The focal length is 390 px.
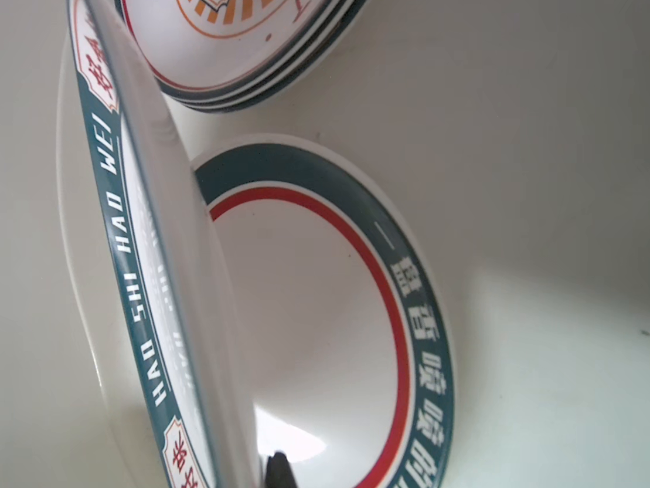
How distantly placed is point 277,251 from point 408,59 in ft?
0.289

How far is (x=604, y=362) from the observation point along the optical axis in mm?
127

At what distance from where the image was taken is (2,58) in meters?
0.188

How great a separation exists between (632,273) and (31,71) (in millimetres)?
278

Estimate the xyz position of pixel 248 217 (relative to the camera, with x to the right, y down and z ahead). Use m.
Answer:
(-0.038, -0.012, 0.187)

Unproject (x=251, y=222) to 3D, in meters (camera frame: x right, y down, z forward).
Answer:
(-0.036, -0.010, 0.186)

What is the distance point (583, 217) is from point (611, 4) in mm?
54

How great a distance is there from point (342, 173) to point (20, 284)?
0.196m

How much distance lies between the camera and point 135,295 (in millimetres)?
151

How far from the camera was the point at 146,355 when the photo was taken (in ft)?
0.518

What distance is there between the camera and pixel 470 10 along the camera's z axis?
0.141 meters

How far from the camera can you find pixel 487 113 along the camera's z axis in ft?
0.457

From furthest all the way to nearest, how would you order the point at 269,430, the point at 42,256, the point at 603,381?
the point at 42,256 → the point at 269,430 → the point at 603,381

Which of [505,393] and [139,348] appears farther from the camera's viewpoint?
[139,348]

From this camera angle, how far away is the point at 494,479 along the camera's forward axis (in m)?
0.143

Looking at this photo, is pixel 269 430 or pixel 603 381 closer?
pixel 603 381

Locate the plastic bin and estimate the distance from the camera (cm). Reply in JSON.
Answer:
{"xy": [608, 387], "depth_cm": 12.7}

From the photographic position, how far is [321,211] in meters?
0.163
